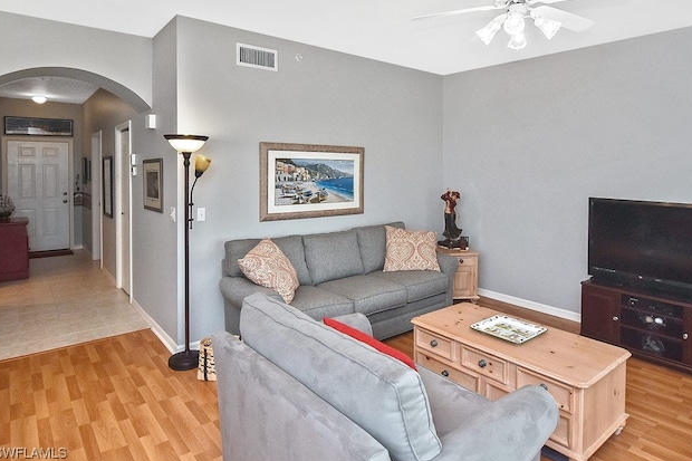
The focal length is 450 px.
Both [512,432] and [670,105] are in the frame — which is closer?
[512,432]

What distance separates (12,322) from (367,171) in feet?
12.6

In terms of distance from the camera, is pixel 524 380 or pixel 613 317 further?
pixel 613 317

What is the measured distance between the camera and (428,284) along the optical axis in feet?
13.7

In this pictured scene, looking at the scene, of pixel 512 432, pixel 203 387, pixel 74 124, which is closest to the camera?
pixel 512 432

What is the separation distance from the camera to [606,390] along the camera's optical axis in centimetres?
244

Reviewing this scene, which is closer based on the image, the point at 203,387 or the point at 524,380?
the point at 524,380

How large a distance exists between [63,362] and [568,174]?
191 inches

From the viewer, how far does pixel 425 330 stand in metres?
3.08

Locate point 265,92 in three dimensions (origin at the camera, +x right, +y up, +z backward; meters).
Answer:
(-0.73, 1.24, -4.04)

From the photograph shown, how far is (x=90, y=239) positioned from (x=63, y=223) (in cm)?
87

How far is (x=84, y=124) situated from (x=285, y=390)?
800 centimetres

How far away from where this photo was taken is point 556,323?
449 cm

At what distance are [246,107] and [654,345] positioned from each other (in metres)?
3.91

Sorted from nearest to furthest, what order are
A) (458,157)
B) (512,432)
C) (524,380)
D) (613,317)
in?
1. (512,432)
2. (524,380)
3. (613,317)
4. (458,157)

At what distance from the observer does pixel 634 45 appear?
398 centimetres

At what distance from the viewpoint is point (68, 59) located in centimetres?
365

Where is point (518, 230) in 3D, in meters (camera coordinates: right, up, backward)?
(1.92, 0.00, -5.01)

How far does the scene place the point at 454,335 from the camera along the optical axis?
2839 millimetres

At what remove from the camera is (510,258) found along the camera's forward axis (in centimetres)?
511

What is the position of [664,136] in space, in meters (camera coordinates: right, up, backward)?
(2.74, 0.81, -3.86)

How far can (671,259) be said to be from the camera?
359 centimetres

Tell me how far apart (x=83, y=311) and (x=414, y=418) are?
4.55 m
